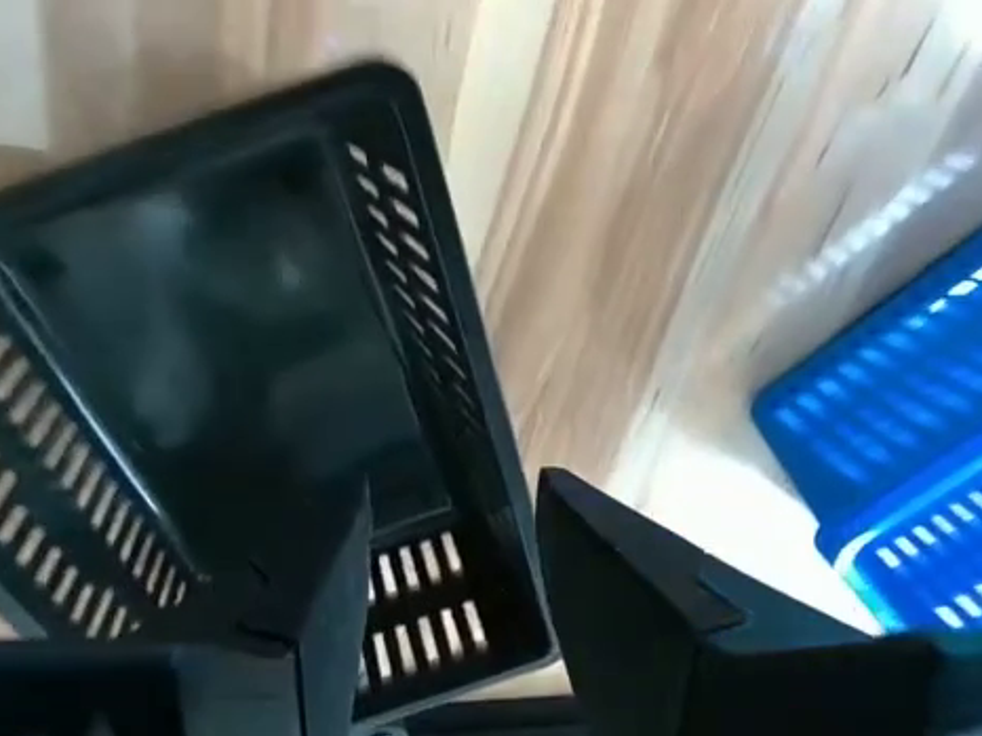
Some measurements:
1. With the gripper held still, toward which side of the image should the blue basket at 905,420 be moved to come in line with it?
Left
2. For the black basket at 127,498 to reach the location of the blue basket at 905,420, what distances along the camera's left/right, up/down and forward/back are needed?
Right: 207 millimetres / up: 23 millimetres / back: 20 millimetres
